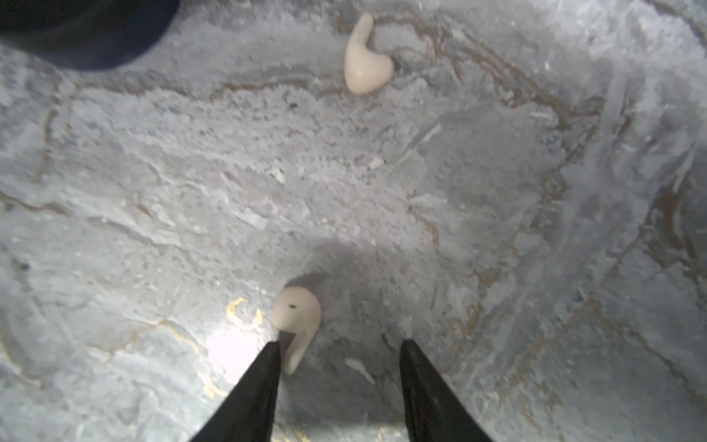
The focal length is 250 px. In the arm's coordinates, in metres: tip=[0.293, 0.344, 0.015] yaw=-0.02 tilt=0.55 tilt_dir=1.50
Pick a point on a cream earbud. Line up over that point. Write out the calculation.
Cream earbud: at (366, 66)
Where the gripper would land: (343, 352)
Error right in the picture: about 0.007 m
Error up in the picture: about 0.104 m
Picture right, in the arm's axes = (cos(yaw), sin(yaw)) = (cos(-0.02), sin(-0.02)) = (1.000, -0.020)
Picture up, in the arm's axes = (-sin(yaw), cos(yaw)) = (0.020, 1.000)
Move = error right * picture right + error up * picture up = 0.007 * (1.000, -0.020) + 0.104 * (0.020, 1.000) = (0.009, 0.104) m
Goal = tip + move = (0.293, 0.344) + (0.009, 0.104) = (0.302, 0.448) m
Distance to move = sqrt(0.009^2 + 0.104^2) = 0.104 m
Lined up already (within 0.02 m)? 0.104 >= 0.02, so no
